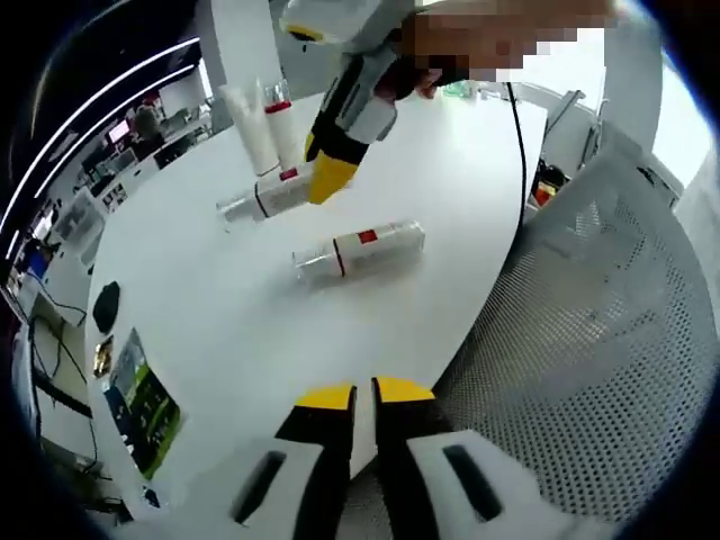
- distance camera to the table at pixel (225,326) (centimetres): 20.0
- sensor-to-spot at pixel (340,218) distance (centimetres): 28.3
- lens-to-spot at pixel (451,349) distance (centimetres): 17.2
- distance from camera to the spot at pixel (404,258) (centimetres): 23.5
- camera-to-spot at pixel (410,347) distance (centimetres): 17.7
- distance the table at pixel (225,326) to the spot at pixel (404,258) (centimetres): 19.1
